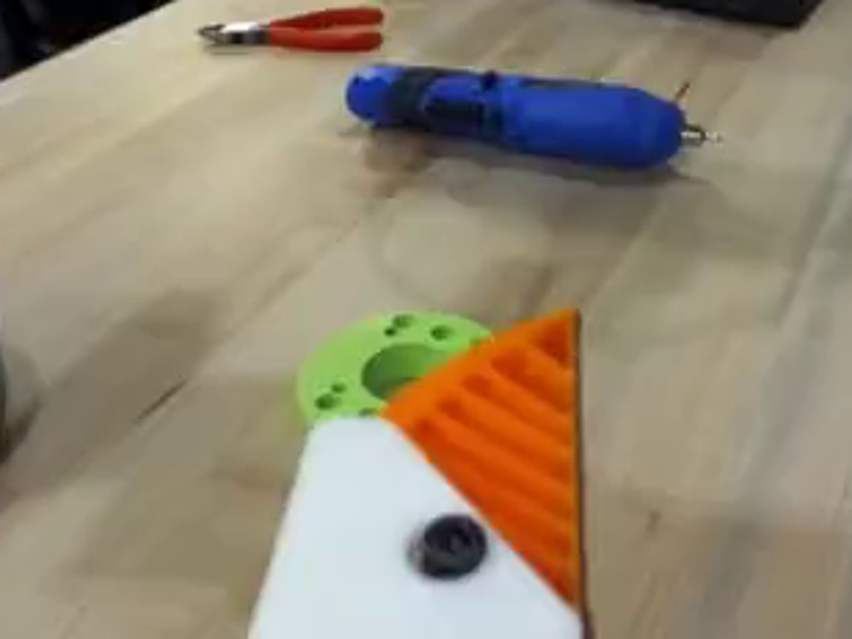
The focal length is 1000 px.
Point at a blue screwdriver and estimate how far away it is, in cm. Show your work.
Position in the image: (569, 119)
Endpoints: (348, 87), (708, 139)
Size in the image = √((708 - 348)² + (139 - 87)²) = 364 px
Actual size ≈ 22.3 cm
Depth = focal length · actual size / size in the image = 1000 · 22.3 / 364 = 61.3 cm
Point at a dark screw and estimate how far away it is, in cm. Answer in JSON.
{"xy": [448, 554], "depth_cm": 13.1}
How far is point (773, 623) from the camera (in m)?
0.339
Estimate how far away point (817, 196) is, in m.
0.573
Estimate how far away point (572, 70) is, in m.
0.707
